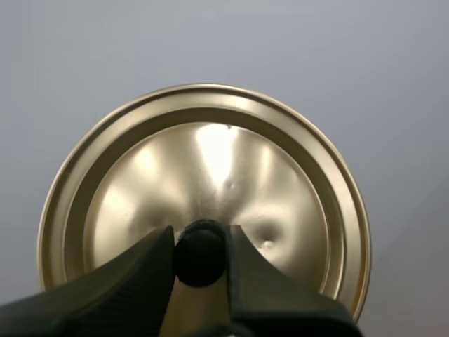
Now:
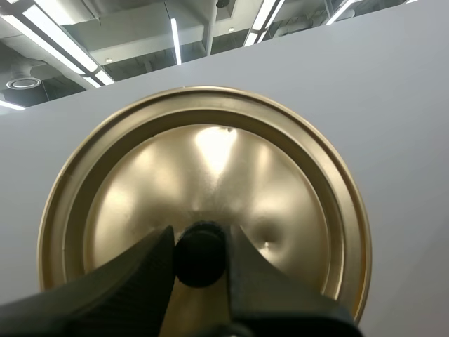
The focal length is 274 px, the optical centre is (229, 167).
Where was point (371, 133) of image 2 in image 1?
[394, 53]
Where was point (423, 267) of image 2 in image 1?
[429, 208]
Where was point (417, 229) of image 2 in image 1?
[430, 168]
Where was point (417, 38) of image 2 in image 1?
out of view
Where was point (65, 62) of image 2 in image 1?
out of view
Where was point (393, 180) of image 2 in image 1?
[412, 112]
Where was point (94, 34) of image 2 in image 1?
out of view
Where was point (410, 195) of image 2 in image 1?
[428, 130]
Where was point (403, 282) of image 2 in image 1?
[406, 223]
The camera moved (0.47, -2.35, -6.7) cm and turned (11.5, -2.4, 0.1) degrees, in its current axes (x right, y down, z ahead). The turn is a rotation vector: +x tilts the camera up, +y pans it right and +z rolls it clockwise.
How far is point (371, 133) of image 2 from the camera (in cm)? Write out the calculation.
Match in image 1: (394, 53)
Lens distortion: small
With the camera's turn undone = (394, 53) rotated by (-11.5, 2.4, -0.1) degrees = (399, 111)
Disparity in x = 399 − 371 = 28 px
Pixels from centre = 399 − 229 = 170 px
Depth = (focal length × move right − pixels from centre × move ahead) / disparity = (274 × 0.47 − 170 × (-6.7)) / 28 = (128.78 − (-1139)) / 28 = 1267.78 / 28 = 45.3 cm
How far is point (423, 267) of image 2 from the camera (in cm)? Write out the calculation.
Match in image 1: (429, 208)
Lens distortion: small
With the camera's turn undone = (429, 208) rotated by (-11.5, 2.4, -0.1) degrees = (459, 269)
Disparity in x = 459 − 423 = 36 px
Pixels from centre = 459 − 229 = 230 px
Depth = (focal length × move right − pixels from centre × move ahead) / disparity = (274 × 0.47 − 230 × (-6.7)) / 36 = (128.78 − (-1541)) / 36 = 1669.78 / 36 = 46.4 cm
